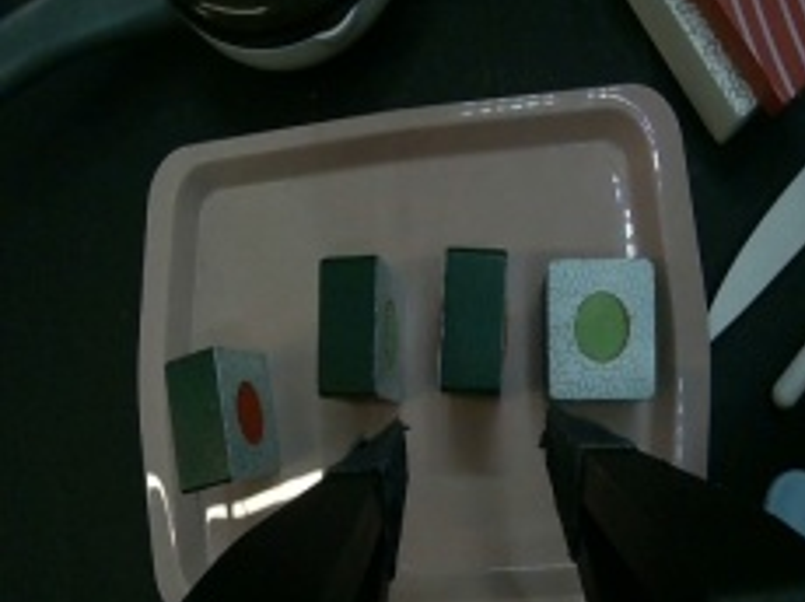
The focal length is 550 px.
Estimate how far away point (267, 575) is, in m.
0.080
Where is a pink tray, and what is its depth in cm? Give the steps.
Position in the image: (418, 176)
Endpoints: (140, 387), (709, 343)
Apparent span = √((709 − 140)² + (387 − 343)²) = 571 px
Real span ≈ 21.7 cm
Depth = focal length × real span / apparent span = 550 × 21.7 / 571 = 20.9 cm
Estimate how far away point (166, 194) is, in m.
0.222
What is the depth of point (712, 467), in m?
0.195
